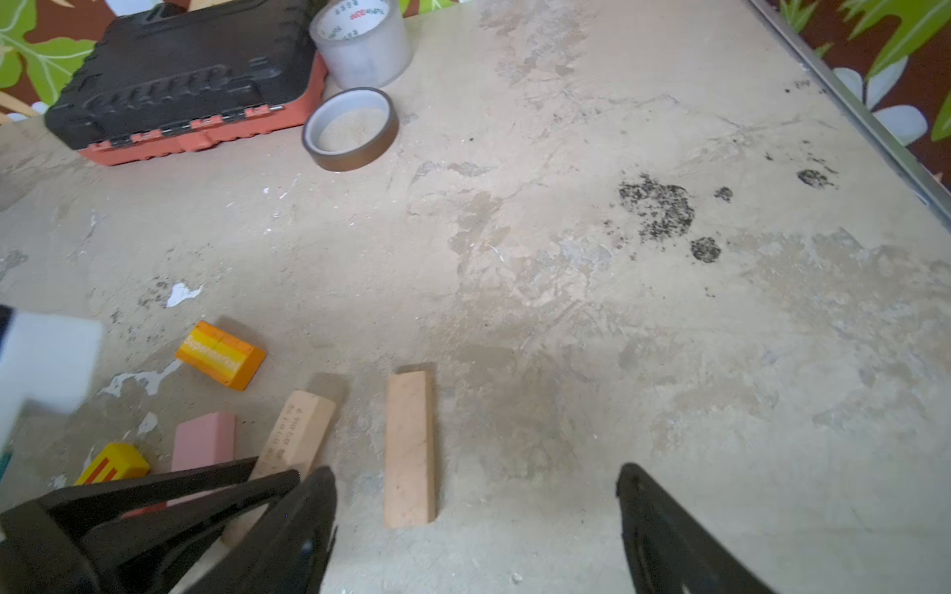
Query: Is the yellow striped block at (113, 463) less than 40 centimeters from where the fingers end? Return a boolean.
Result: true
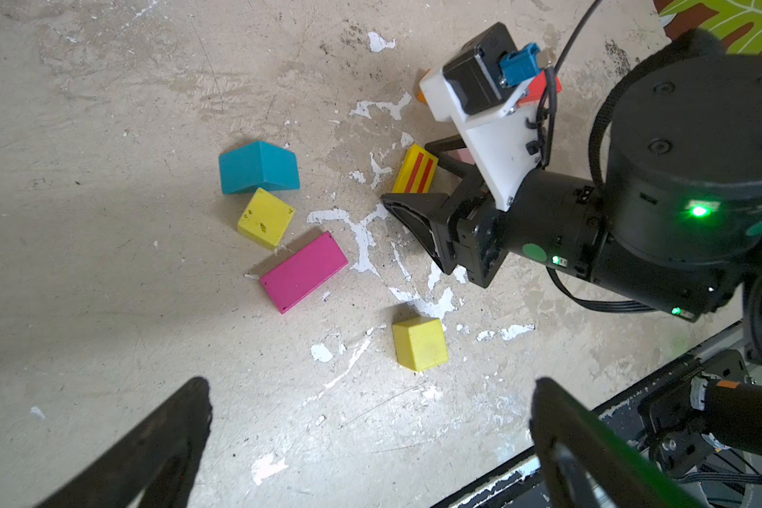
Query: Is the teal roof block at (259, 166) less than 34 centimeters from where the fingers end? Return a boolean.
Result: true
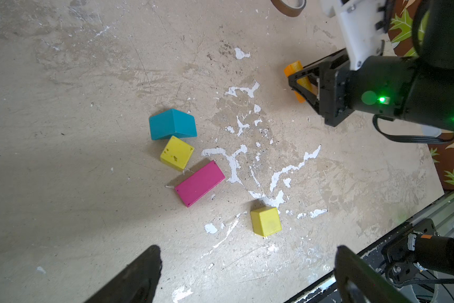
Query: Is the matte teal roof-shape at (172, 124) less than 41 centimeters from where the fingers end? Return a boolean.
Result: true
